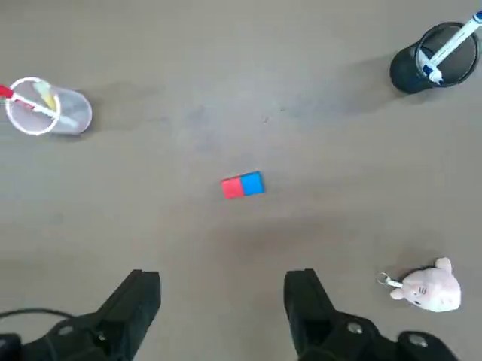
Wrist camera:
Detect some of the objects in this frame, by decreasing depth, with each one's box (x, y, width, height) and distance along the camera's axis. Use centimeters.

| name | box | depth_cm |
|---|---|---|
| red block | [221, 177, 23, 22] | 52.6 |
| blue block | [240, 171, 24, 25] | 52.2 |
| pink pig plush keychain | [377, 258, 84, 54] | 50.8 |
| white marker | [0, 85, 77, 43] | 48.6 |
| white mesh pen holder | [5, 77, 88, 58] | 48.4 |
| black mesh pen holder | [389, 22, 90, 72] | 47.2 |
| yellow marker | [33, 82, 23, 29] | 45.2 |
| white marker | [418, 11, 64, 73] | 43.3 |

